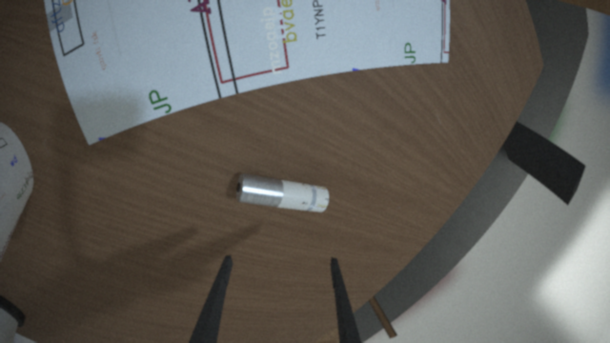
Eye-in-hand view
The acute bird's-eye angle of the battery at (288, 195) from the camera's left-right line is 23°.
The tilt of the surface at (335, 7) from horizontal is 0°.
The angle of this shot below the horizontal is 52°.
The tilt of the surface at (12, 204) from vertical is 6°.
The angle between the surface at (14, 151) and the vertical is 8°.
